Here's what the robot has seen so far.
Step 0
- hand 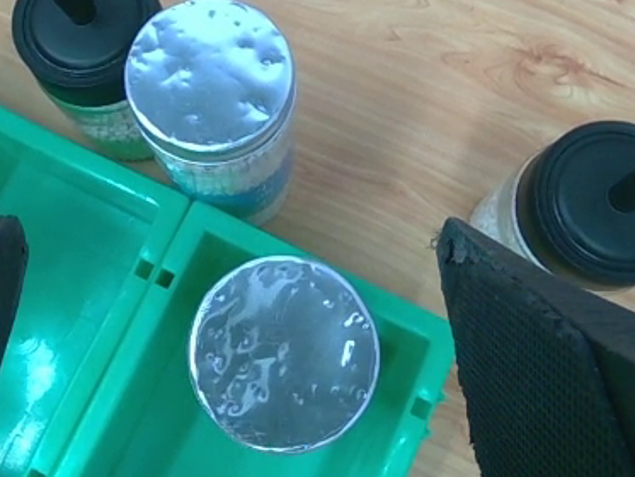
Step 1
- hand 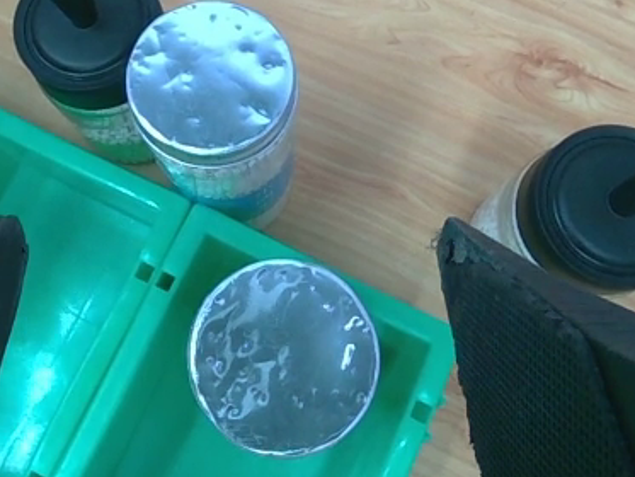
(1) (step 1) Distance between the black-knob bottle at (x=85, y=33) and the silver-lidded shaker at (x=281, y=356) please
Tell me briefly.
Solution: My estimate is 0.154 m.
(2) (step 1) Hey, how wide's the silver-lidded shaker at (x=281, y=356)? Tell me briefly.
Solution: Probably around 0.057 m.
